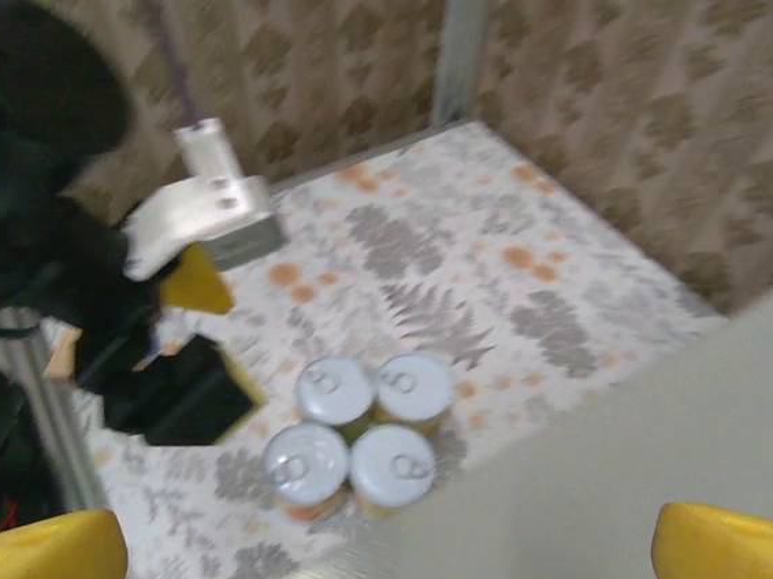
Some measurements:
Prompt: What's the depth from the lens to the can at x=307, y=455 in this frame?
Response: about 18.3 inches

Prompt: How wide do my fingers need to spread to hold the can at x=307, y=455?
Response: about 2.7 inches

